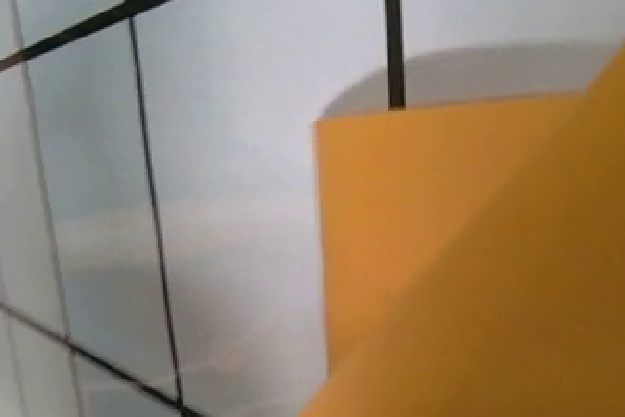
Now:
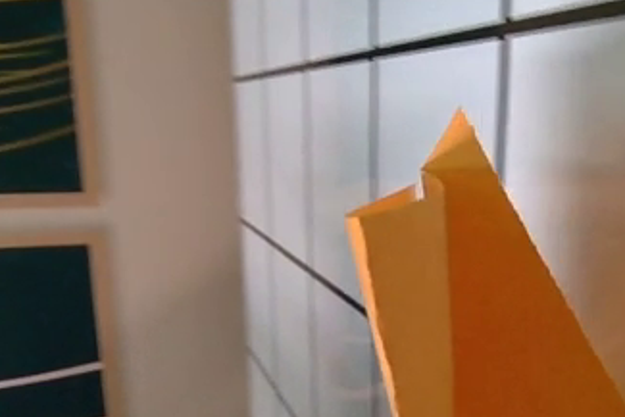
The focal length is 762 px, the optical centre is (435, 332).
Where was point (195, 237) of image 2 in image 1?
out of view
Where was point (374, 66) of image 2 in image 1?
[28, 75]
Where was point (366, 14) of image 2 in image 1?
[12, 19]
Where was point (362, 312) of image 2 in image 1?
[59, 345]
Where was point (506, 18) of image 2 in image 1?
[135, 6]
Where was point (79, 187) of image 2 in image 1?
out of view
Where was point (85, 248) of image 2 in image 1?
out of view
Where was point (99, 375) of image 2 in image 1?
out of view
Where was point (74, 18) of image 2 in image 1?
out of view
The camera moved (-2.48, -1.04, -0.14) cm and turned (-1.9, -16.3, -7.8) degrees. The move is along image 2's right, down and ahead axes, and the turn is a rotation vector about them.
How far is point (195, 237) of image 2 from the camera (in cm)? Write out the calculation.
Same point in image 1: out of view, so can't triangulate
Depth by eye ~ 66.2 cm
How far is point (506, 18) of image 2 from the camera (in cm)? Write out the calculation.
Same point in image 1: (135, 6)
Lens distortion: small
Without the rotation = (135, 6) rotated by (1.9, 16.3, 7.8) degrees = (408, -26)
Parallax in x = 408 - 506 = -98 px
Pixels from centre = 408 - 435 = -27 px
Depth = (focal length * move right - pixels from centre * move ahead) / parallax = (762 * (-2.48) - (-27) * (-0.14)) / (-98) = (-1889.76 - 3.78) / (-98) = -1893.54 / (-98) = 19.3 cm
